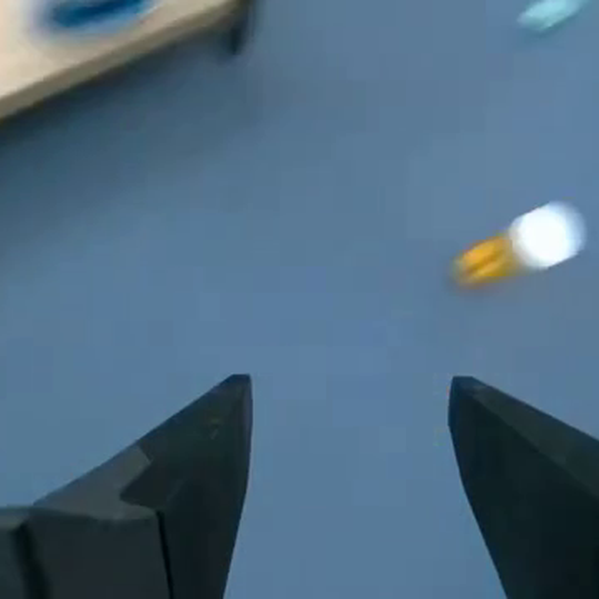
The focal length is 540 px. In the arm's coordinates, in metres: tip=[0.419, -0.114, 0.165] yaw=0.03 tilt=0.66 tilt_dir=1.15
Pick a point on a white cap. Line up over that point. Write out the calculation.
White cap: at (546, 235)
Where the gripper would land: (222, 417)
Gap right in the image ≈ 0.128 m
Gap up in the image ≈ 0.078 m
Image right, in the arm's axes = (cos(yaw), sin(yaw)) = (cos(0.03), sin(0.03)) = (1.000, 0.030)
Image up, in the arm's axes = (-sin(yaw), cos(yaw)) = (-0.030, 1.000)
Move = gap right · image right + gap up · image up = 0.128 · (1.000, 0.030) + 0.078 · (-0.030, 1.000) = (0.126, 0.082) m
New position = tip + move = (0.419, -0.114) + (0.126, 0.082) = (0.545, -0.032) m
Length of the move = √(0.126² + 0.082²) = 0.150 m
Already lined up (within 0.02 m)? 0.150 ≥ 0.02, so no
